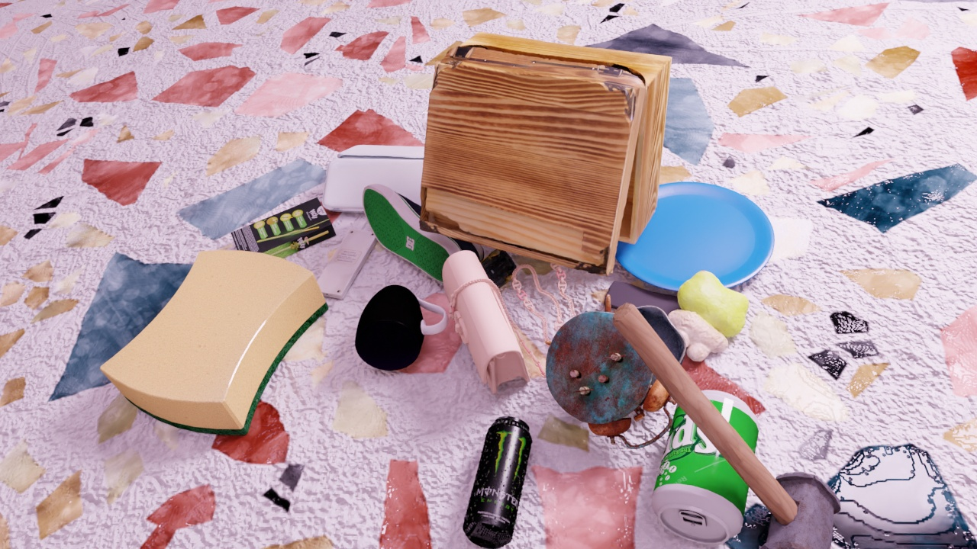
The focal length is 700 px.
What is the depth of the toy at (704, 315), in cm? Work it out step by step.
Edge pixels: (740, 293), (687, 356)
Physical size ≈ 10.3 cm
Size in the image = √((740 − 687)² + (356 − 293)²) = 82 px
Depth = focal length × physical size / size in the image = 700 × 10.3 / 82 = 87.9 cm
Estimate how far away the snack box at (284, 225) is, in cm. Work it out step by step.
Edge pixels: (236, 249), (326, 213)
Physical size ≈ 15.4 cm
Size in the image = √((326 − 236)² + (249 − 213)²) = 97 px
Depth = focal length × physical size / size in the image = 700 × 15.4 / 97 = 111.1 cm
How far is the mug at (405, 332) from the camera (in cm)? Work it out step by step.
Edge pixels: (410, 290), (368, 365)
Physical size ≈ 11.2 cm
Size in the image = √((410 − 368)² + (365 − 290)²) = 86 px
Depth = focal length × physical size / size in the image = 700 × 11.2 / 86 = 91.2 cm
